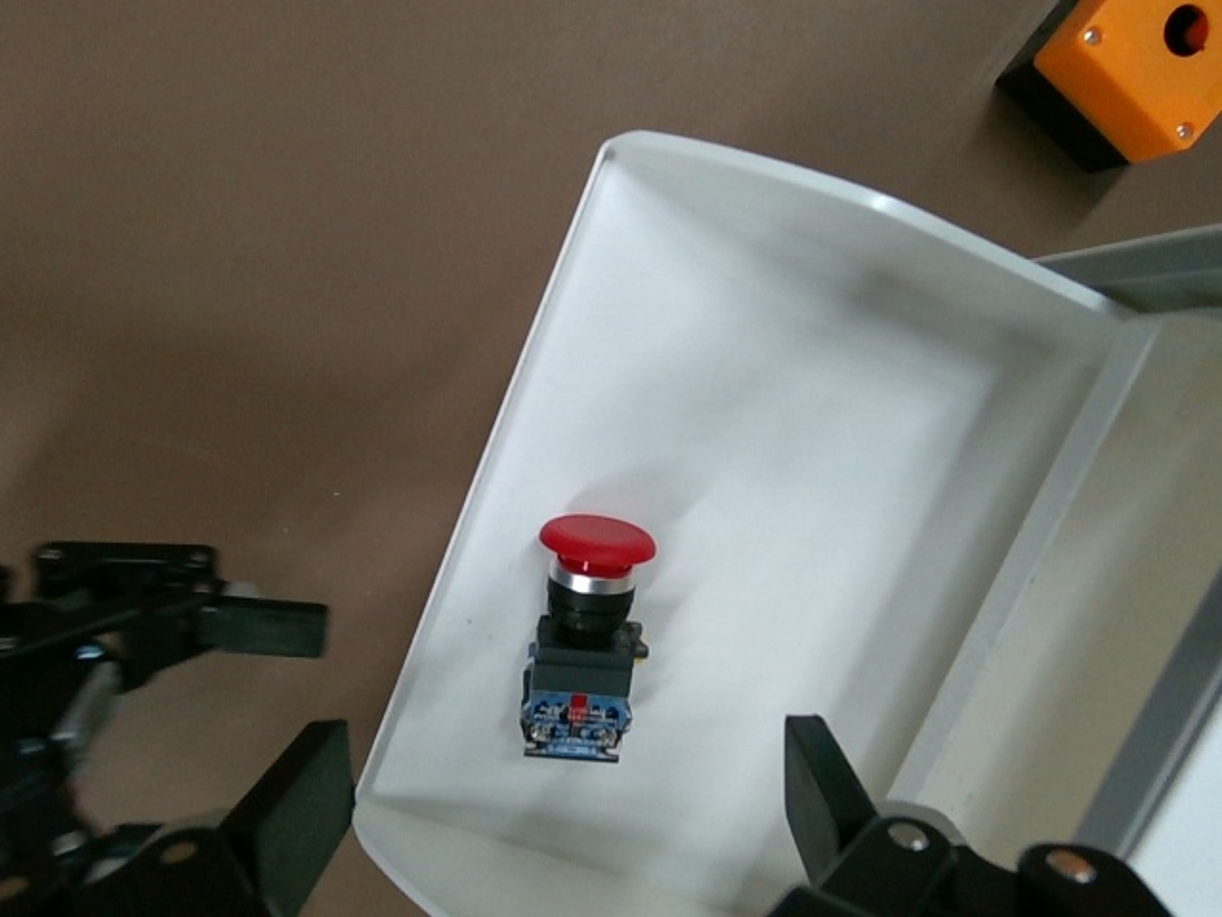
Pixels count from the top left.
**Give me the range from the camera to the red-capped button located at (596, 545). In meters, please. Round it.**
~0.24m

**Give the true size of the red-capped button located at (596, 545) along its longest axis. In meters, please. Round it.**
~0.04m

